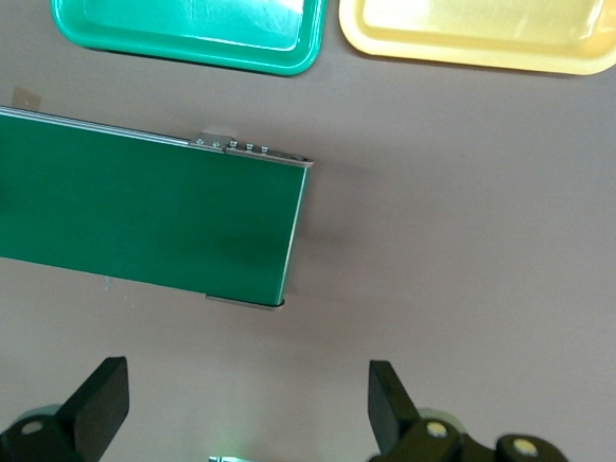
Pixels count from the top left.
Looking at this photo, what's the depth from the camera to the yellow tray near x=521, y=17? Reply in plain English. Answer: From the viewpoint of this photo, the yellow tray is 380 millimetres away.
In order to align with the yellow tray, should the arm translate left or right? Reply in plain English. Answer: With respect to the fingers, the yellow tray is located on the right.
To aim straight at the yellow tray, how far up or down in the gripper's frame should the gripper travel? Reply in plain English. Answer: The gripper's vertical error to the yellow tray, expressed in its own frame, is 224 millimetres up.
